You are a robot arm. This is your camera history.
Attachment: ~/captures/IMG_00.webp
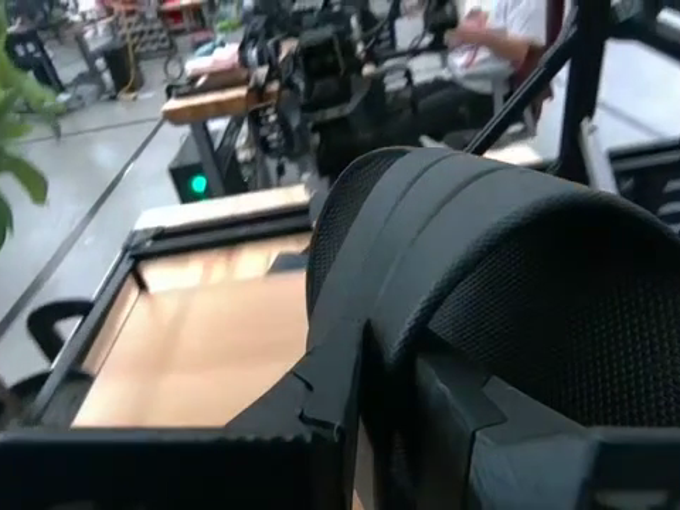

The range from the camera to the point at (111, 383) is 1.1 ft.
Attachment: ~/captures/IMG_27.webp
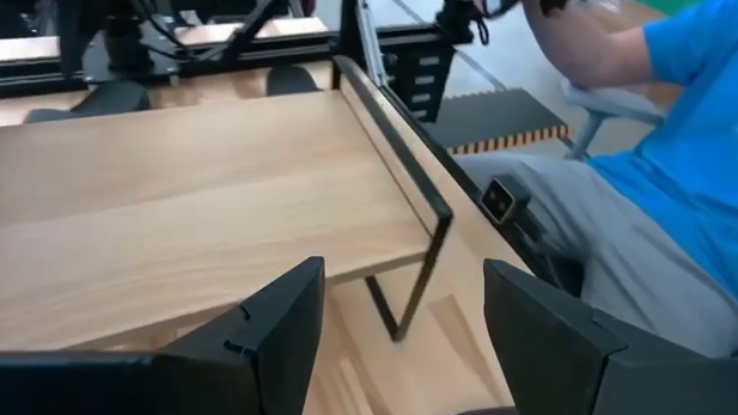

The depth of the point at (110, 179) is 0.8 ft.
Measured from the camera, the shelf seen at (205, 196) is 0.8 ft away.
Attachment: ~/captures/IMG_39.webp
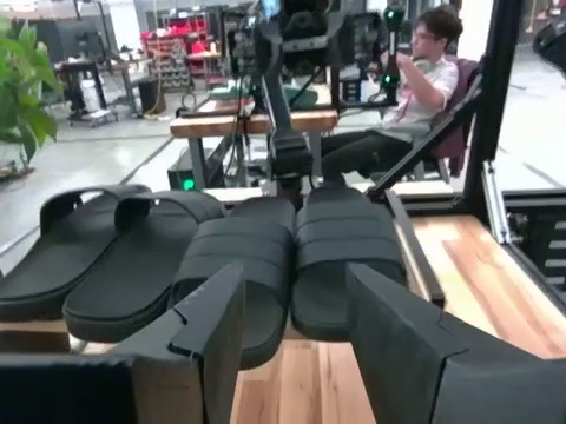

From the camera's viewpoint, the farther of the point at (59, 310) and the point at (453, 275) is the point at (453, 275).
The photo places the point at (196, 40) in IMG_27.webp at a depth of 2.1 ft.
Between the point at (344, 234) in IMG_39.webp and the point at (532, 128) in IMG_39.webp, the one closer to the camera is the point at (344, 234) in IMG_39.webp.
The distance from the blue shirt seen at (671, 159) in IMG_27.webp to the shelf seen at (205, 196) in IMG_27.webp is 2.0 ft.
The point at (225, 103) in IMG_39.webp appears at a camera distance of 7.1 ft.
